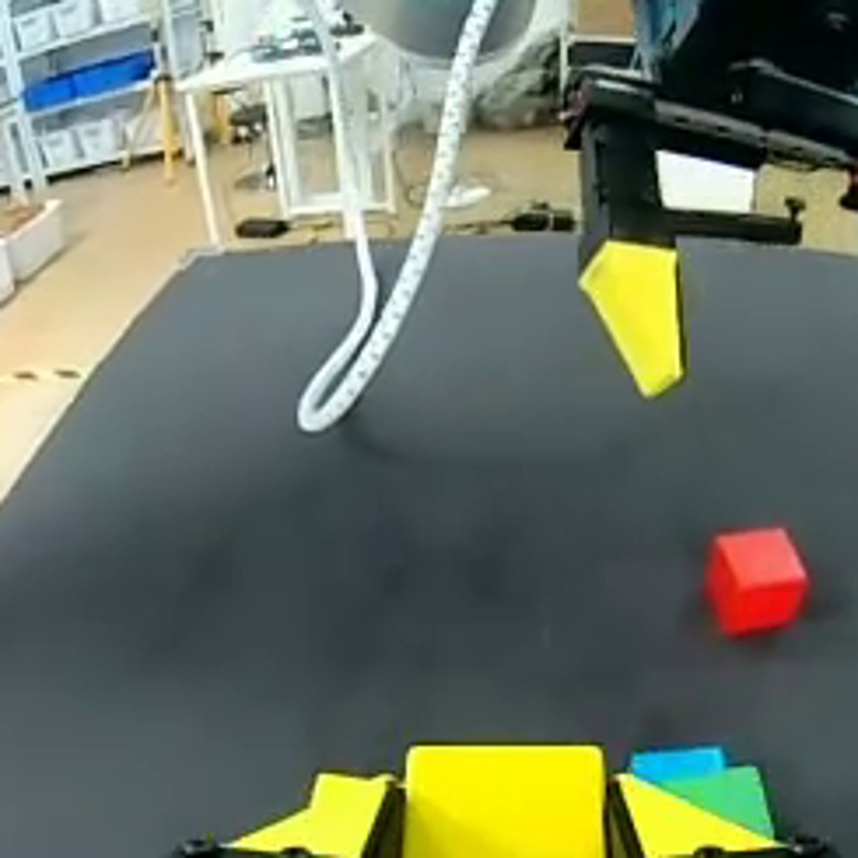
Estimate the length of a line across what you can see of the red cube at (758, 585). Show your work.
Real span ≈ 3.9 cm
Opposite edges: (752, 534), (763, 628)
Span in the image = √((763 − 752)² + (628 − 534)²) = 95 px
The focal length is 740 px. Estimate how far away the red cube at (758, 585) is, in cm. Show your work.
Depth = focal length × real span ÷ span in the image = 740 × 3.9 ÷ 95 = 30.4 cm
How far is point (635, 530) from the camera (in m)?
0.336
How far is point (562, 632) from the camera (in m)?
0.295
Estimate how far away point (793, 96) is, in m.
0.207
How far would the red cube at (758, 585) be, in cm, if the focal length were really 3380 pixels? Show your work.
Depth = focal length × real span ÷ span in the image = 3380 × 3.9 ÷ 95 = 138.8 cm
